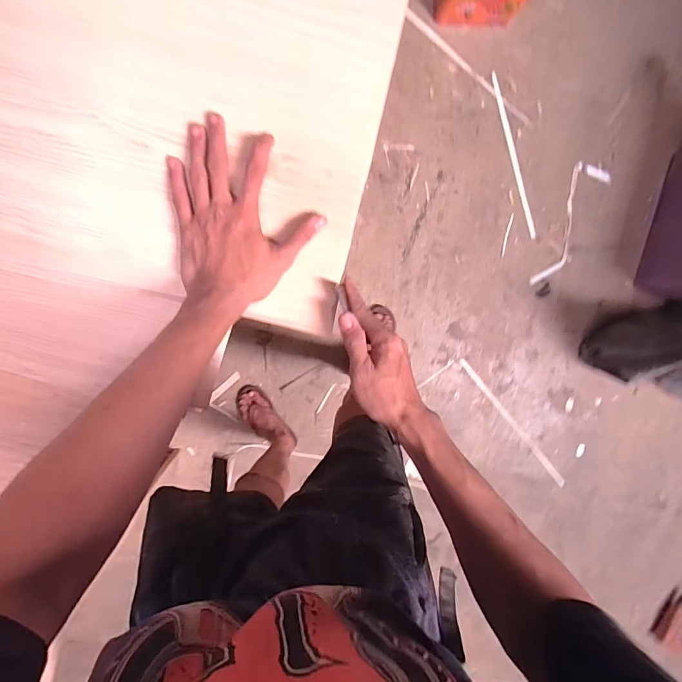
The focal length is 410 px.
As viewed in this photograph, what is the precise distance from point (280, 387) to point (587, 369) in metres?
1.028

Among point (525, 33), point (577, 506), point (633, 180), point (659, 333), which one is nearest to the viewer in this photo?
point (659, 333)

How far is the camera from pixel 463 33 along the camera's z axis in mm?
1148

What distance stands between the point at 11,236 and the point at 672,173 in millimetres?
1764

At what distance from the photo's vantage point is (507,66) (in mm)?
1202

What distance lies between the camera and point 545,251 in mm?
1292

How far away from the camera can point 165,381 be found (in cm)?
30.5

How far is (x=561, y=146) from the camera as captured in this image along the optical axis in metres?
1.256

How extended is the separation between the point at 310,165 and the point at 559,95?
1.227 metres

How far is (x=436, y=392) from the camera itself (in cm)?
133.5

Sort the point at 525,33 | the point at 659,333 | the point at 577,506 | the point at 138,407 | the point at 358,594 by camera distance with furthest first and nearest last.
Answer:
the point at 577,506 → the point at 525,33 → the point at 659,333 → the point at 358,594 → the point at 138,407

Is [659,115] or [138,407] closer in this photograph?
[138,407]

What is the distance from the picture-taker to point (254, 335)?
4.188ft

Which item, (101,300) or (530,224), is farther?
(530,224)

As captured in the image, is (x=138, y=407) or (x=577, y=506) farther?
(x=577, y=506)

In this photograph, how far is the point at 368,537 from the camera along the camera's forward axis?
1.567 ft

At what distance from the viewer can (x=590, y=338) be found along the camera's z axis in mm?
1340

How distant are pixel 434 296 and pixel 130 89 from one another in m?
1.054

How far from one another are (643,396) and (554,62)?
1.098m

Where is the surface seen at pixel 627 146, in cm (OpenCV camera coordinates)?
(88.9, -60.3, 125.8)

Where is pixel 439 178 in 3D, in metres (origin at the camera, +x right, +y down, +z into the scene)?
(0.301, -0.499, 1.242)

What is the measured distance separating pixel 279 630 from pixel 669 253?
159.4 cm

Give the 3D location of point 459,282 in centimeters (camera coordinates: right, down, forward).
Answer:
(38.1, -18.7, 129.9)
